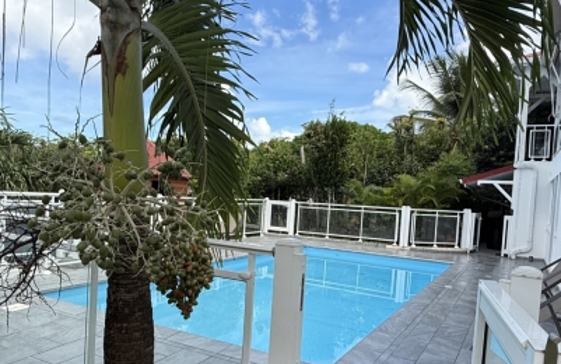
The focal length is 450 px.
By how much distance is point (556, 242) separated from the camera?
9.59 meters

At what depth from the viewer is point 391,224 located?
1440 centimetres

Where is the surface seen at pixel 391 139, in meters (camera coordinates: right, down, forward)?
(5.34, -2.00, 21.70)

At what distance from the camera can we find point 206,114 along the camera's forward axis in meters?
2.75

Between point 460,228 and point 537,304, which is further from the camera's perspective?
point 460,228

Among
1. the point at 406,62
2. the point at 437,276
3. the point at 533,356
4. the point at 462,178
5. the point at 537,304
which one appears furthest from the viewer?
the point at 462,178

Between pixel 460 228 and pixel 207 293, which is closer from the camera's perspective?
pixel 207 293

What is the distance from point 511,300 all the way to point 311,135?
1734 cm

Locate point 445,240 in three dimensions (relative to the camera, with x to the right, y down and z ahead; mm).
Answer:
(5173, 1837, 13827)

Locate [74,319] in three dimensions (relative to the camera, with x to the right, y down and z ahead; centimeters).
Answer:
(-149, 101, 324)

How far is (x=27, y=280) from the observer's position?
194cm

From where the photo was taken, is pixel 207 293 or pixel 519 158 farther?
pixel 519 158

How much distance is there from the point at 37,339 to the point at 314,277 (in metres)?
7.86

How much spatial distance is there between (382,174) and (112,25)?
1914 cm

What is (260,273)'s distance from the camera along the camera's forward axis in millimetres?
2544

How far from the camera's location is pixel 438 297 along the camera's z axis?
7340mm

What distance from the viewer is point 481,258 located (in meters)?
12.7

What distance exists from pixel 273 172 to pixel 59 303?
53.3 feet

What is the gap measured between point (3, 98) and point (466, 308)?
654cm

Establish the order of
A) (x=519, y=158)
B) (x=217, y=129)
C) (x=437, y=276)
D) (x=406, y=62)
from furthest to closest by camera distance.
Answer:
(x=519, y=158)
(x=437, y=276)
(x=217, y=129)
(x=406, y=62)

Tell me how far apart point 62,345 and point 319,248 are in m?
11.0

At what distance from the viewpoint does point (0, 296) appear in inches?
125

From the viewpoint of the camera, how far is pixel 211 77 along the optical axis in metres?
2.68
